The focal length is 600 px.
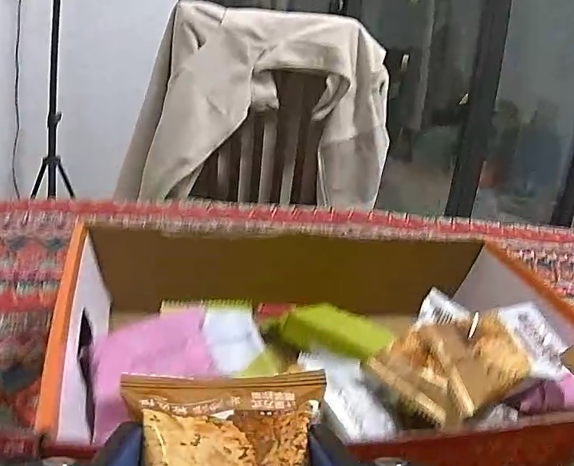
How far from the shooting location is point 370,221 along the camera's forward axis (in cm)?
68.6

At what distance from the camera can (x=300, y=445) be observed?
131mm

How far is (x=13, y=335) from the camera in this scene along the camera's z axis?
1.220 ft

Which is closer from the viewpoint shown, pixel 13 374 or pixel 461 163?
pixel 13 374

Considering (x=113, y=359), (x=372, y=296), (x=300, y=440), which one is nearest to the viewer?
(x=300, y=440)

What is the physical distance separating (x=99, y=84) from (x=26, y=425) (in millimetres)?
1578

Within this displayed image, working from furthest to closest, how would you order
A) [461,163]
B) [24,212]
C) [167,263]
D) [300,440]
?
1. [461,163]
2. [24,212]
3. [167,263]
4. [300,440]

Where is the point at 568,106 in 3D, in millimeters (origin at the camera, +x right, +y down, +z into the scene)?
(1217, -564, 2339)

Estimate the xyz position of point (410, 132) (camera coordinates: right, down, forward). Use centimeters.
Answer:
(52.8, -43.0, 248.0)

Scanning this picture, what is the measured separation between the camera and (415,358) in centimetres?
31.7

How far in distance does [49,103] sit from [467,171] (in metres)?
1.558

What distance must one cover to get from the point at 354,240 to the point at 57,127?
149.1 centimetres

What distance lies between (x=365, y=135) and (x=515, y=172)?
1360 mm

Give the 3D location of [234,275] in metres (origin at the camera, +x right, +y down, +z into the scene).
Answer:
(-0.038, 0.031, 0.435)

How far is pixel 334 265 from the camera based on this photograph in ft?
1.476

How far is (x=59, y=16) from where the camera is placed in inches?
61.89

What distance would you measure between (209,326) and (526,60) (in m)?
2.284

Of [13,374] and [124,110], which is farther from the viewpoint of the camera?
[124,110]

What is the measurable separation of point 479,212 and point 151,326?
93.03 inches

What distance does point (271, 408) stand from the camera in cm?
13.9

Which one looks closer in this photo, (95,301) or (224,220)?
(95,301)

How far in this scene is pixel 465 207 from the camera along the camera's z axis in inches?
91.24

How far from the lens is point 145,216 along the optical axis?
611 mm
